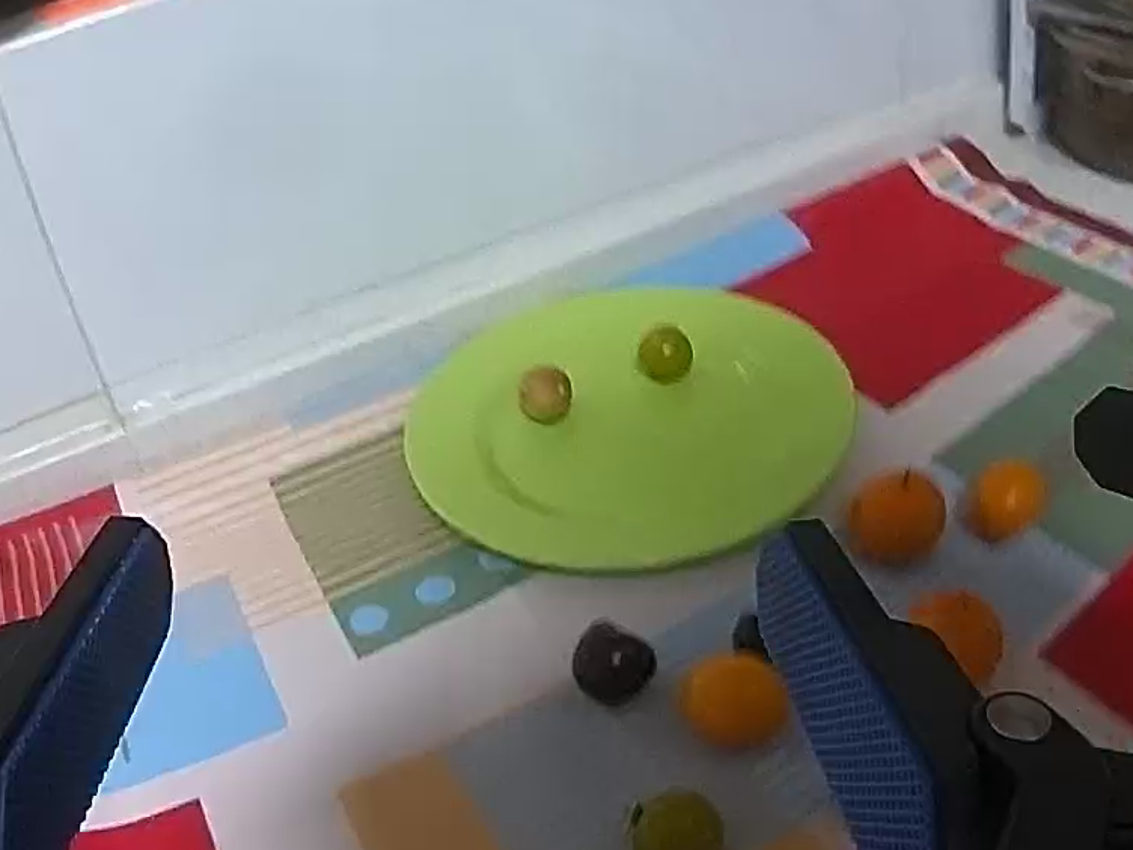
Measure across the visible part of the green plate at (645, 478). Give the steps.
True span ≈ 21.3 cm
Edges: (406, 430), (852, 430)
Apparent span = 852 − 406 = 446 px
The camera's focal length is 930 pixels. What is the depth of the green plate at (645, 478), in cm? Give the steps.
Distance = focal length × true span / apparent span = 930 × 21.3 / 446 = 44.4 cm
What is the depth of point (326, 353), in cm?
49.1
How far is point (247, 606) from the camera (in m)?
0.385
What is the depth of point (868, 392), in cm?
43.8
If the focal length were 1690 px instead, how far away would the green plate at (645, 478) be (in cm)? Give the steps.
Distance = focal length × true span / apparent span = 1690 × 21.3 / 446 = 80.7 cm
